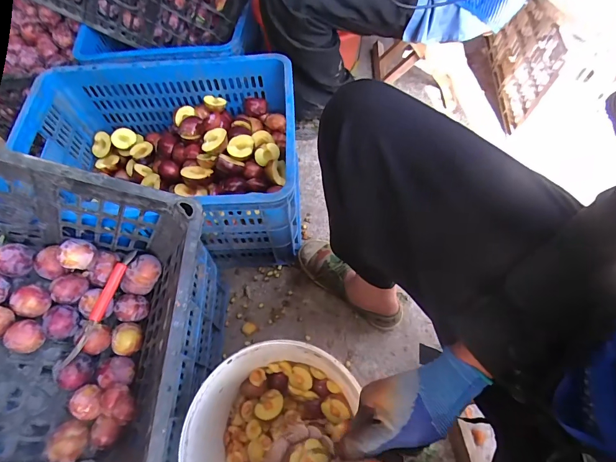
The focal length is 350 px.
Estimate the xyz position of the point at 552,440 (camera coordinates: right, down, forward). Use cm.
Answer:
(21.8, 18.6, 31.9)

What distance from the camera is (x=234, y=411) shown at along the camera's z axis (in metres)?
0.650

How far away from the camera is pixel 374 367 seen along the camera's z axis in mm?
739

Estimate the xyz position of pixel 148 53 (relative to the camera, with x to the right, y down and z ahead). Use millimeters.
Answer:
(-331, -367, 726)

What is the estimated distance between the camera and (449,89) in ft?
3.586

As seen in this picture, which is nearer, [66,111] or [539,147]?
[66,111]

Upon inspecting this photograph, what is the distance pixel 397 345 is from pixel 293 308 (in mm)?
238

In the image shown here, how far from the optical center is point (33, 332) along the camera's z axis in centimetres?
50.6

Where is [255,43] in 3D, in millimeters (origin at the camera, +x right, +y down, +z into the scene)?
(-130, -461, 865)

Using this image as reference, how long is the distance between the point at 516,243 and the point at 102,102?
85.6 cm

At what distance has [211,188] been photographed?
0.739m

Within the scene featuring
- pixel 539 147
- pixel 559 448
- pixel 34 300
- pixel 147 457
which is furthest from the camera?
pixel 539 147

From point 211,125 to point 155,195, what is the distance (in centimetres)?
34.1

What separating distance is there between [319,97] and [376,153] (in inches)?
23.04

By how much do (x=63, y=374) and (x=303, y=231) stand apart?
549 mm

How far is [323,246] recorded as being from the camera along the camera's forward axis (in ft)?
2.700

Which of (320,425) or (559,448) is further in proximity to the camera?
(320,425)

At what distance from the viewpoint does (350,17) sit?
0.668m

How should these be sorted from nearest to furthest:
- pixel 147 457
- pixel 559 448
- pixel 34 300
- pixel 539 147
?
pixel 559 448 → pixel 147 457 → pixel 34 300 → pixel 539 147

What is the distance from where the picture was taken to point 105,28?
31.16 inches

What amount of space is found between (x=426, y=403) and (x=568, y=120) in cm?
94.3

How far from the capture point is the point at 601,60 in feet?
2.589
